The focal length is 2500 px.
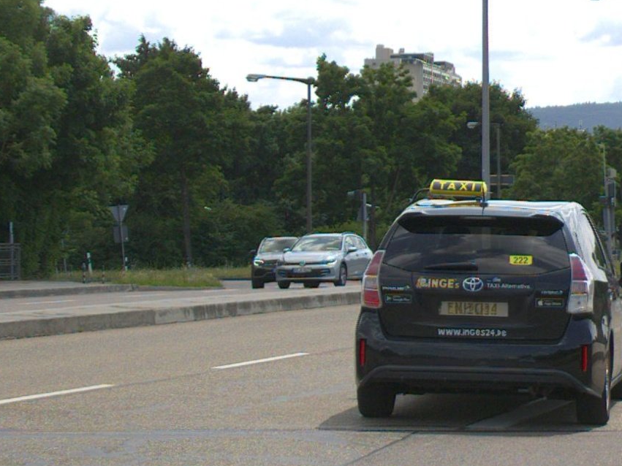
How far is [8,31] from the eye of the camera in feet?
231

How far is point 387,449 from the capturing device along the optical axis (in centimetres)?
1562

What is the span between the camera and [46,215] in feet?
244

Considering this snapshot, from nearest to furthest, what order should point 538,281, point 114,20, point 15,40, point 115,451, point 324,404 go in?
point 115,451
point 538,281
point 324,404
point 15,40
point 114,20

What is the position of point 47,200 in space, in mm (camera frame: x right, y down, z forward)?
(-7677, -944, 73547)

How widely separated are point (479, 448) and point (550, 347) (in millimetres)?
844

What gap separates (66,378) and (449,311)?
5.94 m

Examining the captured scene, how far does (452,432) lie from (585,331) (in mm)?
1210

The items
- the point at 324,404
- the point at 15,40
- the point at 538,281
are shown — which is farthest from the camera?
the point at 15,40

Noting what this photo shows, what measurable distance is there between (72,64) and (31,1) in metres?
2.22

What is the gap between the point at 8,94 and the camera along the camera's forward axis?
64859 millimetres

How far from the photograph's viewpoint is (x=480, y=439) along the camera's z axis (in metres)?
16.3

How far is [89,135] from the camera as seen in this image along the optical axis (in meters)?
72.5

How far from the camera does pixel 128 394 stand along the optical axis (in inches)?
775

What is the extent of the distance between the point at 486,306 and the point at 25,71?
54294mm

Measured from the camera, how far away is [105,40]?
2894 inches

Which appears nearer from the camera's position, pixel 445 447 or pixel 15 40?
pixel 445 447

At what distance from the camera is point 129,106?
74015 mm

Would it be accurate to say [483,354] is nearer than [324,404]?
Yes

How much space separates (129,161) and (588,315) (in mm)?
63205

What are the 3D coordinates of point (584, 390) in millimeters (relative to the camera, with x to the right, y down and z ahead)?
(1769, 1012, 16158)

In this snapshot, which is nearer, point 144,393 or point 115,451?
point 115,451

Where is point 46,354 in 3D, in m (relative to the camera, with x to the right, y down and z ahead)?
(-2.63, 1.20, 25.02)
